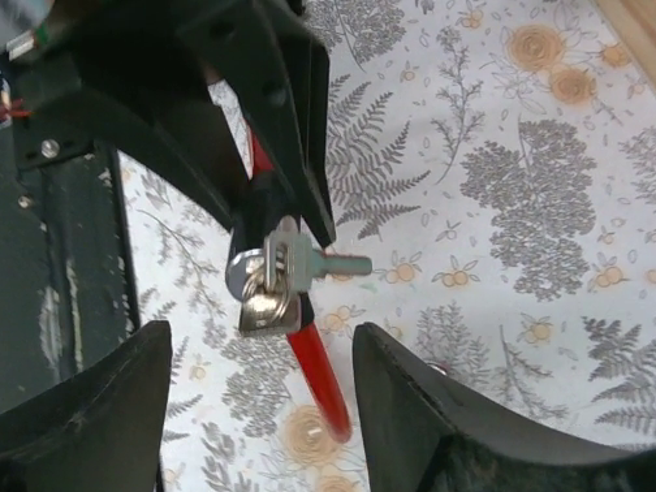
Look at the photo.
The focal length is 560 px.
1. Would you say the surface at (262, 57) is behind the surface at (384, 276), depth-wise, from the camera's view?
no
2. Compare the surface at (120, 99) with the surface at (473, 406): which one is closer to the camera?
the surface at (473, 406)
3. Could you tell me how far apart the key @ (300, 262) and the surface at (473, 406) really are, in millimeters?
93 mm
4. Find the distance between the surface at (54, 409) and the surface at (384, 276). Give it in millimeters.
329 mm
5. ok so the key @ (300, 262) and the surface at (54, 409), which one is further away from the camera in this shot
the key @ (300, 262)
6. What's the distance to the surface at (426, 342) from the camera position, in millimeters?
385 mm
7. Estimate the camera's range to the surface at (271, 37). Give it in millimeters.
152 mm
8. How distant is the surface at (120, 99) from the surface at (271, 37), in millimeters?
49 mm
